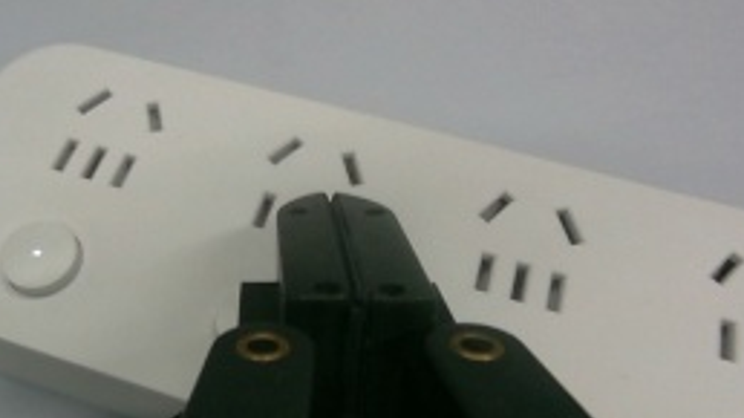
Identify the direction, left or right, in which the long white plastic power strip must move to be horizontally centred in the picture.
left
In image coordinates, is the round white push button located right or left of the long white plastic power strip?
left
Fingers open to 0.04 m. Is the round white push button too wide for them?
no
